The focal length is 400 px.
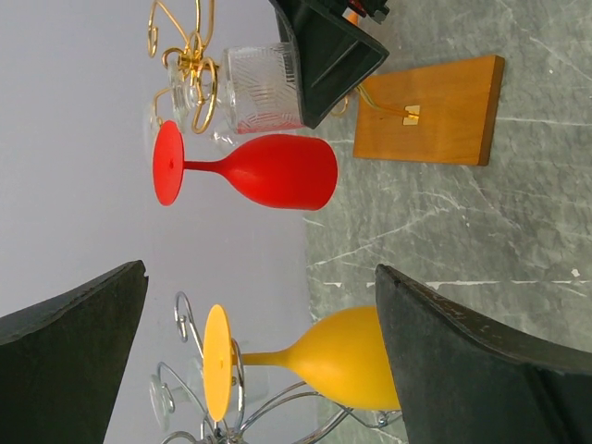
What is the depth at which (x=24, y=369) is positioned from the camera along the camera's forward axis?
7.5 cm

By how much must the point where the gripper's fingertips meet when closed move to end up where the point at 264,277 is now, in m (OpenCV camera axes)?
(-0.044, 0.082, 0.575)

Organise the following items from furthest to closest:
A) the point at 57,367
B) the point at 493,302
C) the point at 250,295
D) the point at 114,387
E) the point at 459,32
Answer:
the point at 250,295 → the point at 459,32 → the point at 493,302 → the point at 114,387 → the point at 57,367

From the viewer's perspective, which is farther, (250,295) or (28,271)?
(250,295)

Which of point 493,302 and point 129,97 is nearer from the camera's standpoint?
point 493,302

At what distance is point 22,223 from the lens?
530mm

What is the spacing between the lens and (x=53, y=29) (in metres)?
0.58

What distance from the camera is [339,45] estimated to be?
26.5cm

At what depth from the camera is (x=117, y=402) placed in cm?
56.7

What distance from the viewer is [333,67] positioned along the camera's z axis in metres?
0.27

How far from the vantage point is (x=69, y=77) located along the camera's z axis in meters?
0.59

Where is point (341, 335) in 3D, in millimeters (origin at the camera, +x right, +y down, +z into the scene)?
(33, 82, 290)

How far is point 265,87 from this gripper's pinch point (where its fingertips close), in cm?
18.9

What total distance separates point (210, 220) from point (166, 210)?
0.257ft

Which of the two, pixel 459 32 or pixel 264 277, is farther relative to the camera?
pixel 264 277

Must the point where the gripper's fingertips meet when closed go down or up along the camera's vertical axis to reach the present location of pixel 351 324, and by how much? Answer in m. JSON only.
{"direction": "down", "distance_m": 0.057}

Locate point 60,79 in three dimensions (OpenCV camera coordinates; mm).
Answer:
(-354, -215, 579)

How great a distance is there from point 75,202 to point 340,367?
47.9 cm

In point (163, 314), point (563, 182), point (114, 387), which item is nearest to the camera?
point (114, 387)

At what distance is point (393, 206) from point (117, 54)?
0.50 m

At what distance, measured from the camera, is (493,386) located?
7.1 cm

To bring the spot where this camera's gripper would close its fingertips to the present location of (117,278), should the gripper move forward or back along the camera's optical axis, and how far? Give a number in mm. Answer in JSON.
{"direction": "back", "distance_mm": 29}

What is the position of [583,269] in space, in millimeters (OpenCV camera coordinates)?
(274, 46, 392)

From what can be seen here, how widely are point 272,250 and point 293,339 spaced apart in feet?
0.56

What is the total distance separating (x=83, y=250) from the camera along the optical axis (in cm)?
56.8

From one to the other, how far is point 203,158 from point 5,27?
33.7 cm

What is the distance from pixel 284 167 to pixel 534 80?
0.28 m
